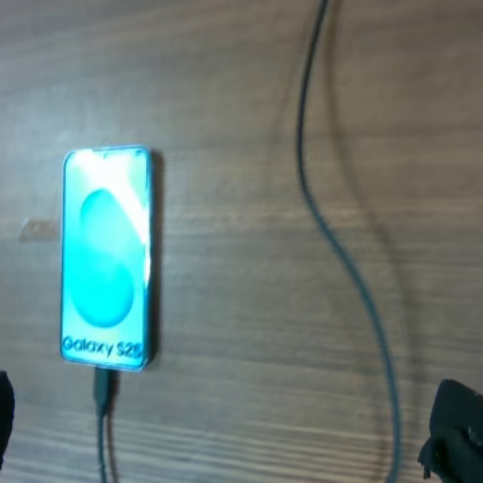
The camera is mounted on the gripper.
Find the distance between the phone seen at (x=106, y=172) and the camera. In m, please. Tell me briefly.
The phone seen at (x=106, y=172) lies at roughly 0.295 m from the camera.
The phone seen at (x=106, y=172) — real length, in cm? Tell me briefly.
The longest visible dimension of the phone seen at (x=106, y=172) is 14.7 cm.
